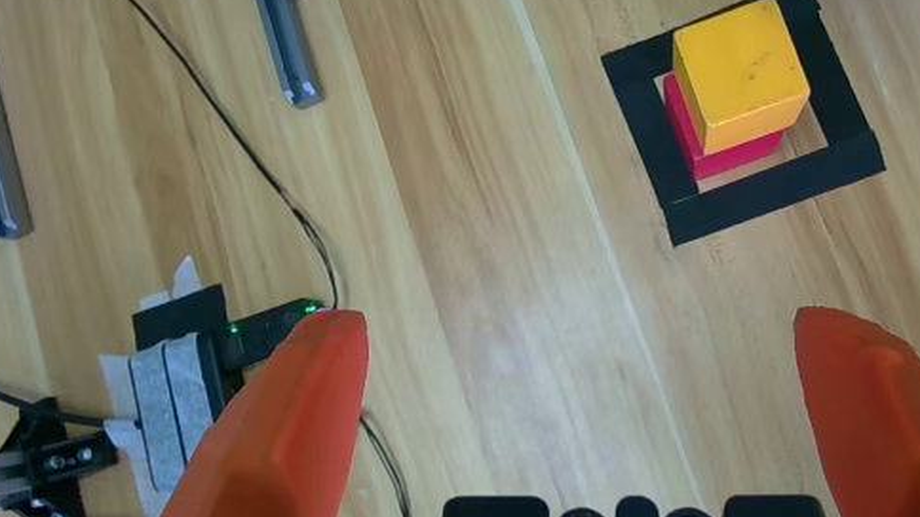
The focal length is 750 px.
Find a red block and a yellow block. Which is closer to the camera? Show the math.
Red block: at (708, 164), depth ≈ 32.9 cm
Yellow block: at (736, 63), depth ≈ 27.4 cm
Comparison: 27.4 < 32.9
Answer: yellow block
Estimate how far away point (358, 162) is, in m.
0.385
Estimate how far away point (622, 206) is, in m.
0.358
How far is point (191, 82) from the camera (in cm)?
40.7
